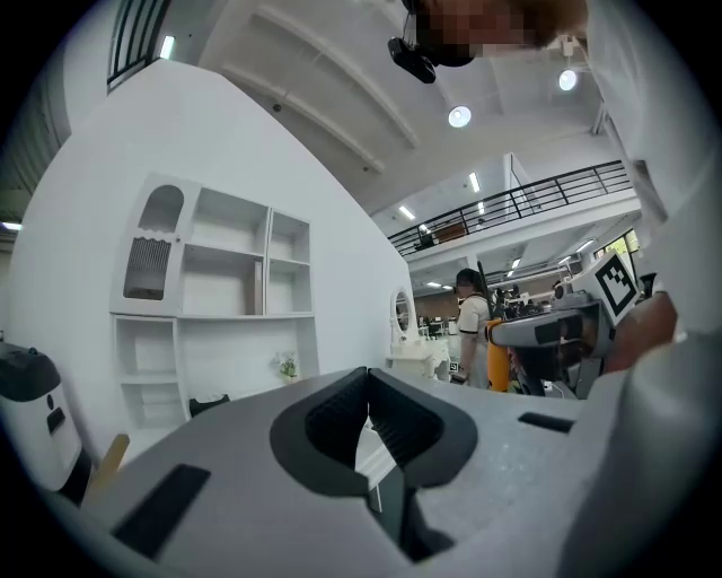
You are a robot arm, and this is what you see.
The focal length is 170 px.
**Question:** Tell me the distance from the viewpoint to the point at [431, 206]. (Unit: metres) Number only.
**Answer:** 5.397

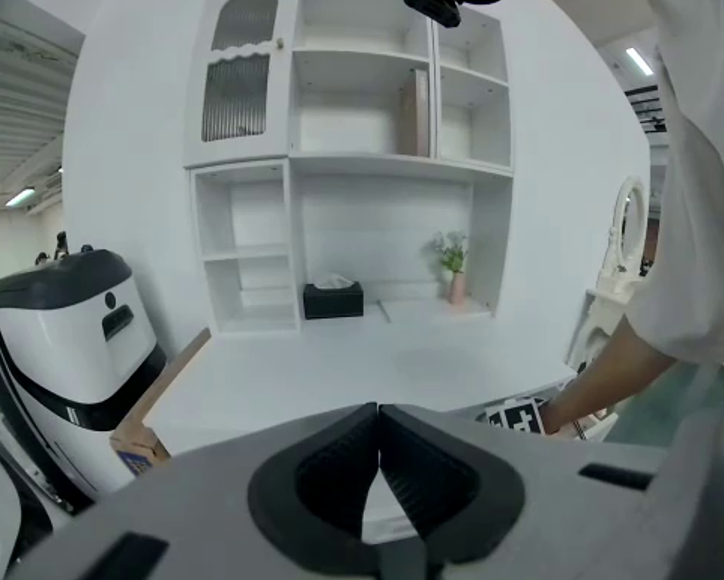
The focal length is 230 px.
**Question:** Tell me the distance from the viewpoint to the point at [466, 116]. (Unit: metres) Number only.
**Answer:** 0.741

